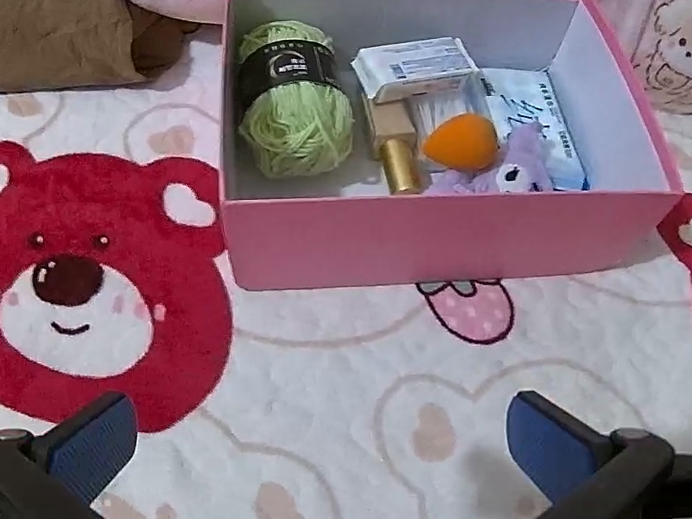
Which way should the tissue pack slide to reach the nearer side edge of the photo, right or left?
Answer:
Right.
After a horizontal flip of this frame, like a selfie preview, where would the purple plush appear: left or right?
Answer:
Left.
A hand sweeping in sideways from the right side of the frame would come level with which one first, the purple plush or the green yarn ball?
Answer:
The purple plush.
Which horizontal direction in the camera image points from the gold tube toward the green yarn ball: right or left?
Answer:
Left.
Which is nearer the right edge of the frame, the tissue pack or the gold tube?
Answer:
The tissue pack.
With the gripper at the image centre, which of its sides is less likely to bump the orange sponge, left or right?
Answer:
Left.
